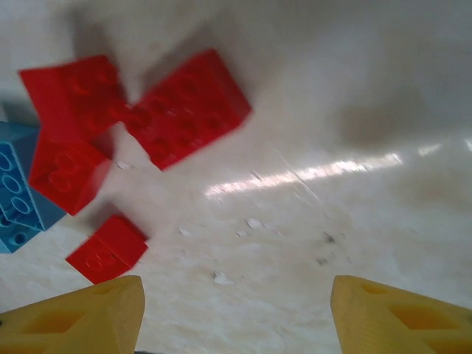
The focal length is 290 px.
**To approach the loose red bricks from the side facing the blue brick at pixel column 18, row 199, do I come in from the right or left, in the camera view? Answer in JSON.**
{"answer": "left"}

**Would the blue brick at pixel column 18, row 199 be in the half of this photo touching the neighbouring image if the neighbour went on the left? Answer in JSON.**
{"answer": "yes"}

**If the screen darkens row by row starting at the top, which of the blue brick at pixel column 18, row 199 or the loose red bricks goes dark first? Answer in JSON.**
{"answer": "the loose red bricks"}

